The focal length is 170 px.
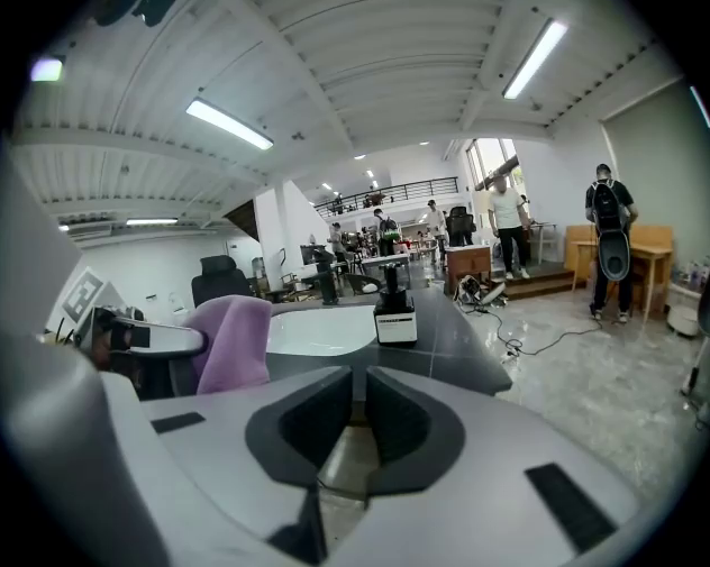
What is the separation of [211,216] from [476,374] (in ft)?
18.537

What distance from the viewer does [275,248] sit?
3879 mm

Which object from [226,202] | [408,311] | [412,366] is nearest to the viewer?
[412,366]

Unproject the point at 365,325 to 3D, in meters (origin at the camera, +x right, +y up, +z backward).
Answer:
(0.028, -0.109, -0.437)

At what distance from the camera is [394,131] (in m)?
2.244

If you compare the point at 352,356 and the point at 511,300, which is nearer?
the point at 352,356

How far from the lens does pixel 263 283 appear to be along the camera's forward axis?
12.749 ft

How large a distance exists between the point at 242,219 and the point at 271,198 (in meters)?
1.226

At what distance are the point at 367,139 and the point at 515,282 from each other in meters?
3.338

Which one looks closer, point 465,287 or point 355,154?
point 465,287

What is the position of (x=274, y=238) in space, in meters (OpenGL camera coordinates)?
(-1.958, 1.097, -3.857)

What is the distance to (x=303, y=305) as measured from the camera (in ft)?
2.224

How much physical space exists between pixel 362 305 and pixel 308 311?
20.7cm

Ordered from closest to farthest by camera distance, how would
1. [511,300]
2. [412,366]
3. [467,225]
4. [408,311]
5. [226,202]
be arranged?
1. [412,366]
2. [408,311]
3. [511,300]
4. [467,225]
5. [226,202]

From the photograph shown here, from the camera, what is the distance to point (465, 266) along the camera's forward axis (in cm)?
211.2

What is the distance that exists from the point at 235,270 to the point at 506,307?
3.114 m

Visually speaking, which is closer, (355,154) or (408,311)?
(408,311)

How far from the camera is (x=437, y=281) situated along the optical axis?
256.9 centimetres

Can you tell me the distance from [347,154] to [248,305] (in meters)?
3.295

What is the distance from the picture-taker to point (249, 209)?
12.451 ft

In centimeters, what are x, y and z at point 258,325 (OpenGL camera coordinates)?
(-11.2, -4.8, -17.9)

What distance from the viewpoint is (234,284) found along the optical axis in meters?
1.362

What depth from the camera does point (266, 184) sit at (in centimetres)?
302.6
